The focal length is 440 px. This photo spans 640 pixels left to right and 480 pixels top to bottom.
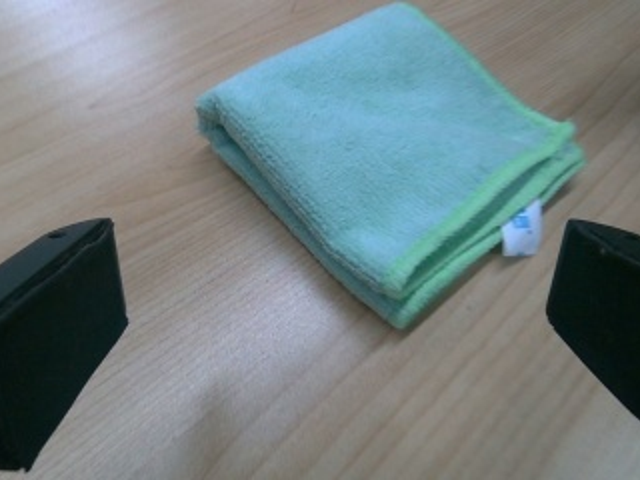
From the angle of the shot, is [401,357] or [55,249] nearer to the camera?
[55,249]

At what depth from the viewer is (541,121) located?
191 mm

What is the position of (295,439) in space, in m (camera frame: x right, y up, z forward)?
(-0.008, -0.064, 0.139)

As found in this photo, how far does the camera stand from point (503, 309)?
0.166 m

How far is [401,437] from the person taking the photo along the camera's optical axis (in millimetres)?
142

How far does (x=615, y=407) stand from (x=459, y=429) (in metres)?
0.056

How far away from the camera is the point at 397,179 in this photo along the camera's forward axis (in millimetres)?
162

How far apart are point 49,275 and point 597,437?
168mm

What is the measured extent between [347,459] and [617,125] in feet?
0.672

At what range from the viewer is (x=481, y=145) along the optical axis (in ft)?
0.582

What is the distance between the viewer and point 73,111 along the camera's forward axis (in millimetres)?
201

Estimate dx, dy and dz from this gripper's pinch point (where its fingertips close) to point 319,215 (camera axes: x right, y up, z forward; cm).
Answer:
(-0.7, 1.1, 4.1)

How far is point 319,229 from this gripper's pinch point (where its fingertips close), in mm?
42

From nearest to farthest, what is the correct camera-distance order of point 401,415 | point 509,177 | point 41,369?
point 41,369 → point 401,415 → point 509,177

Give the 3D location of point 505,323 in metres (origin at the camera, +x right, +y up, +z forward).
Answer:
(0.069, -0.031, 0.163)

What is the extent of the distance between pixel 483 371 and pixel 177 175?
144mm

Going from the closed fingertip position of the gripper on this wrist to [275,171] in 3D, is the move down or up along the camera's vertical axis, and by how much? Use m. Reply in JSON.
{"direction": "up", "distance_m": 0.027}

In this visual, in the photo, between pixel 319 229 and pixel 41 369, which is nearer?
pixel 41 369

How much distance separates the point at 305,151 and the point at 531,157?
0.299 ft

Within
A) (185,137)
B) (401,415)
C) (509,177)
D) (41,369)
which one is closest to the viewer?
(41,369)

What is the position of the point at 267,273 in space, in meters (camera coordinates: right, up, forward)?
(-0.020, -0.013, 0.167)

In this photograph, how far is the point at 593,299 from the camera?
7.7 centimetres

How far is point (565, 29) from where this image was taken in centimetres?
25.5

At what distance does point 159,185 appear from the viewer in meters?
0.183

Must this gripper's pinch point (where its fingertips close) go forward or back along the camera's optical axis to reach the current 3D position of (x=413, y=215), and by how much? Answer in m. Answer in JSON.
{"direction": "forward", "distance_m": 0.043}

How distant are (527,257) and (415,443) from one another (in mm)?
88
